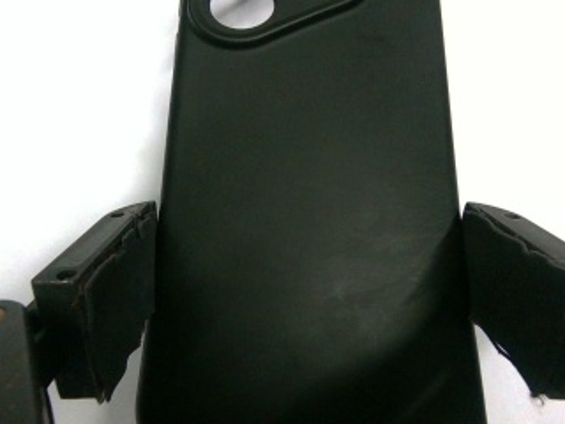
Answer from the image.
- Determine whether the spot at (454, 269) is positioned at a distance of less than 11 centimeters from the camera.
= yes
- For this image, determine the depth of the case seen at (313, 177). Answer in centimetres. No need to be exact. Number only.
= 9
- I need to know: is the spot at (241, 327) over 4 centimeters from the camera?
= yes
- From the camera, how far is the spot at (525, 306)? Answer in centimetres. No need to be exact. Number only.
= 7
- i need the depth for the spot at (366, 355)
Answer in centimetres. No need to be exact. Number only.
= 8
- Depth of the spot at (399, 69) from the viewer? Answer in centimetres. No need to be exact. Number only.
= 9
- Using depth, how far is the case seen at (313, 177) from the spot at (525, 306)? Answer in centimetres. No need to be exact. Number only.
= 5
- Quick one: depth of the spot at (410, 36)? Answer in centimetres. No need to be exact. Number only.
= 10
